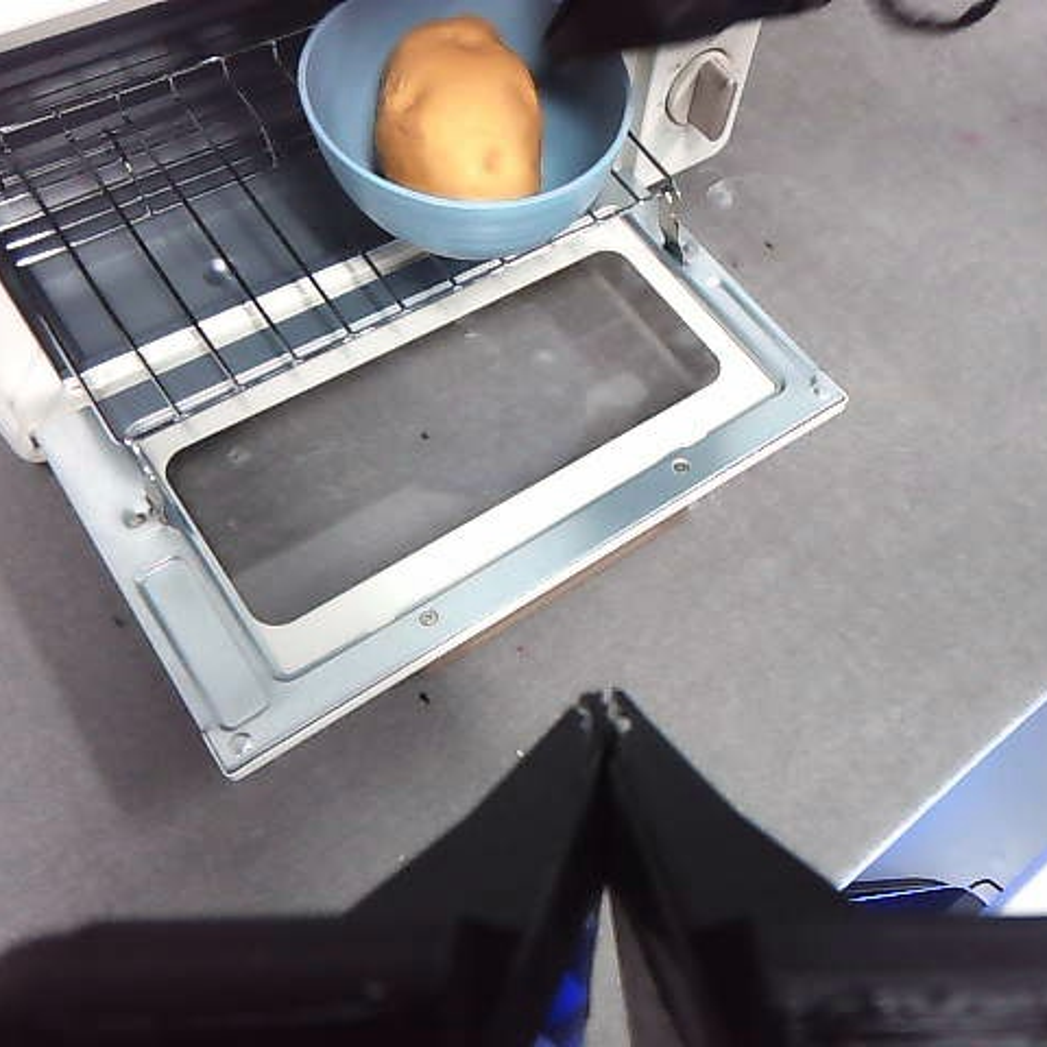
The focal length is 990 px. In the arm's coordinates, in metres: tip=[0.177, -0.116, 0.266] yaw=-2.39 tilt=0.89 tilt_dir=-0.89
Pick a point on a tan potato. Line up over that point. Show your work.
Tan potato: pixel (459, 131)
Spot straight below the gripper: (545, 985)
Gap right in the picture ≈ -0.042 m
Gap up in the picture ≈ 0.269 m
Picture right, in the arm's axes = (cos(yaw), sin(yaw)) = (cos(-2.39), sin(-2.39)) = (-0.731, -0.683)
Picture up, in the arm's axes = (-sin(yaw), cos(yaw)) = (0.683, -0.731)
Move = gap right * picture right + gap up * picture up = -0.042 * (-0.731, -0.683) + 0.269 * (0.683, -0.731) = (0.214, -0.168) m
Goal = tip + move = (0.177, -0.116) + (0.214, -0.168) = (0.391, -0.284) m
Length of the move = sqrt(0.214^2 + (-0.168)^2) = 0.272 m
Lined up before moving (within 0.02 m)? 0.272 >= 0.02, so no
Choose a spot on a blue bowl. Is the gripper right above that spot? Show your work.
Blue bowl: pixel (583, 97)
Spot straight below the gripper: (545, 985)
Gap right in the picture ≈ 0.004 m
Gap up in the picture ≈ 0.322 m
Picture right, in the arm's axes = (cos(yaw), sin(yaw)) = (cos(-2.39), sin(-2.39)) = (-0.731, -0.683)
Picture up, in the arm's axes = (-sin(yaw), cos(yaw)) = (0.683, -0.731)
Move = gap right * picture right + gap up * picture up = 0.004 * (-0.731, -0.683) + 0.322 * (0.683, -0.731) = (0.217, -0.238) m
Goal = tip + move = (0.177, -0.116) + (0.217, -0.238) = (0.394, -0.354) m
Length of the move = sqrt(0.217^2 + (-0.238)^2) = 0.322 m
Lined up (within 0.02 m)? 0.322 >= 0.02, so no
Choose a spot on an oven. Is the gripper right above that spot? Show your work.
Oven: pixel (337, 446)
Spot straight below the gripper: (545, 985)
Gap right in the picture ≈ -0.099 m
Gap up in the picture ≈ 0.219 m
Picture right, in the arm's axes = (cos(yaw), sin(yaw)) = (cos(-2.39), sin(-2.39)) = (-0.731, -0.683)
Picture up, in the arm's axes = (-sin(yaw), cos(yaw)) = (0.683, -0.731)
Move = gap right * picture right + gap up * picture up = -0.099 * (-0.731, -0.683) + 0.219 * (0.683, -0.731) = (0.222, -0.092) m
Goal = tip + move = (0.177, -0.116) + (0.222, -0.092) = (0.399, -0.208) m
Length of the move = sqrt(0.222^2 + (-0.092)^2) = 0.240 m
Lined up (within 0.02 m)? 0.240 >= 0.02, so no
